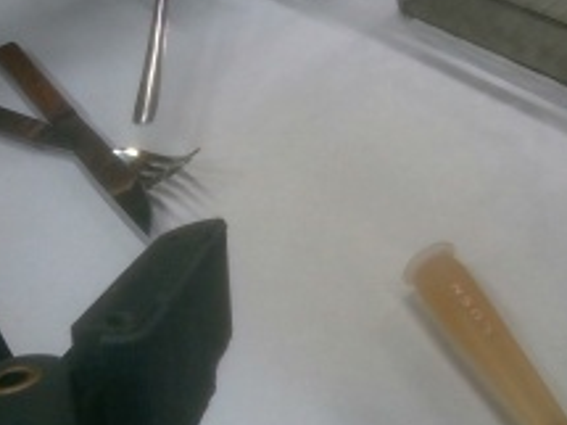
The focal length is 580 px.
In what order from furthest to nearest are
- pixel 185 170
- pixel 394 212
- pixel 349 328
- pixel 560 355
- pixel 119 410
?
pixel 185 170 > pixel 394 212 > pixel 349 328 > pixel 560 355 > pixel 119 410

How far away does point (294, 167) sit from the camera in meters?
0.257

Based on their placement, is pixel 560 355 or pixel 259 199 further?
pixel 259 199

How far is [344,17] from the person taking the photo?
0.325m

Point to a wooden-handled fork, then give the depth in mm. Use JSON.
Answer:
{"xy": [156, 159], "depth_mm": 279}

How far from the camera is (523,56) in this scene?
256 millimetres

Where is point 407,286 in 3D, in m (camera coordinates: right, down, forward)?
(0.045, 0.027, 0.204)

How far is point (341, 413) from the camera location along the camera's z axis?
18.1 cm

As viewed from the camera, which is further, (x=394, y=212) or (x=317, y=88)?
(x=317, y=88)

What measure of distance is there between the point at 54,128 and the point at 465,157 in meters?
0.208

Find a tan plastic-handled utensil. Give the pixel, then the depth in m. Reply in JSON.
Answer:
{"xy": [491, 349], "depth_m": 0.172}

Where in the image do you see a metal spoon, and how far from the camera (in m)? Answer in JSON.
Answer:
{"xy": [156, 19], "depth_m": 0.361}

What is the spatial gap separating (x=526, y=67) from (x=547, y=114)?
0.034 m

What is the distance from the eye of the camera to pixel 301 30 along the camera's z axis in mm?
325

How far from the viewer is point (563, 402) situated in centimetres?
16.4

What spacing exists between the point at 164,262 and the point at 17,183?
23.9cm

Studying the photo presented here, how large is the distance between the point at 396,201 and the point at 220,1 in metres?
0.205

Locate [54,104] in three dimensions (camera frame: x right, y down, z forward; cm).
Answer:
(-12.1, -5.8, 32.4)

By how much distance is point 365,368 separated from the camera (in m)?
0.188

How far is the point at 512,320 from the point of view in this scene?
185mm
